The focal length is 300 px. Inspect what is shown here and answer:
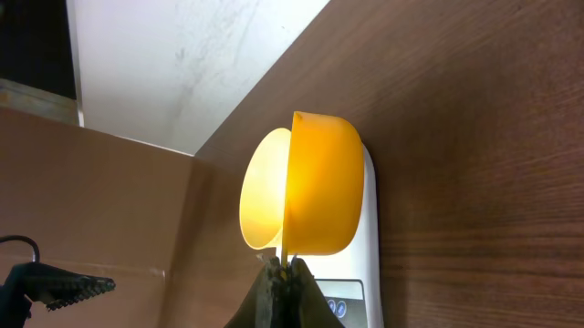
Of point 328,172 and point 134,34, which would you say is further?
point 134,34

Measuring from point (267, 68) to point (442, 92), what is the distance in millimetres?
455

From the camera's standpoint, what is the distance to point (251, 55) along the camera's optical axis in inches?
23.90

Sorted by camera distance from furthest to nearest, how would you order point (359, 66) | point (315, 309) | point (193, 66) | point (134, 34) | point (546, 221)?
point (193, 66), point (134, 34), point (359, 66), point (546, 221), point (315, 309)

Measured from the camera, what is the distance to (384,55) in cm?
32.4

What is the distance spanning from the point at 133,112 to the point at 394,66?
778mm

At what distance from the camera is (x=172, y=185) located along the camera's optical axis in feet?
3.345

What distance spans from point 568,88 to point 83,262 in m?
1.044

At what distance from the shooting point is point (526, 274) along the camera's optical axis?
16.5 centimetres

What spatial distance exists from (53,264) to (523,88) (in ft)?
3.436

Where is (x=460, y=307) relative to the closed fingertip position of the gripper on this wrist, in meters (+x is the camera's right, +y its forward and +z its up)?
(0.111, 0.095, -0.058)

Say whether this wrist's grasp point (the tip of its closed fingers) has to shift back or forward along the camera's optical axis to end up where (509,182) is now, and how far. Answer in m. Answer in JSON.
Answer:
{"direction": "forward", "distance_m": 0.090}

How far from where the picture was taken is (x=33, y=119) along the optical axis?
0.885m

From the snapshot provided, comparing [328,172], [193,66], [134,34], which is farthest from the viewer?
[193,66]

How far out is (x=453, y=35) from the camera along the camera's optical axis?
25.3cm

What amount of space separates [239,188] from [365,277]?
0.402 metres

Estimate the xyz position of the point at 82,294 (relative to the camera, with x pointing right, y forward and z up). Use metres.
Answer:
(-0.219, 0.310, -0.139)

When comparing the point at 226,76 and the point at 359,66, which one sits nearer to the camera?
the point at 359,66

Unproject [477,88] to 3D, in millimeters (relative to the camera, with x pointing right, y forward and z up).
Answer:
(141, 220, 56)

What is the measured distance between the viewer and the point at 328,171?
0.108 meters

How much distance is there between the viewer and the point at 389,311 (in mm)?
233

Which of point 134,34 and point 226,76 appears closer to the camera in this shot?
point 134,34

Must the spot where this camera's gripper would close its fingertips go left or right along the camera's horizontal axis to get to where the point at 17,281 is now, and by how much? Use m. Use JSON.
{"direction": "left", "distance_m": 0.257}

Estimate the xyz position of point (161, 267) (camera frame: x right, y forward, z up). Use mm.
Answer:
(-399, 916, -324)

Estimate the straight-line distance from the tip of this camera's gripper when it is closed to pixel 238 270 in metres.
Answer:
0.436

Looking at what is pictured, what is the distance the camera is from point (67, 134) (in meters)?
0.917

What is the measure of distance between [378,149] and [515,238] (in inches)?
5.52
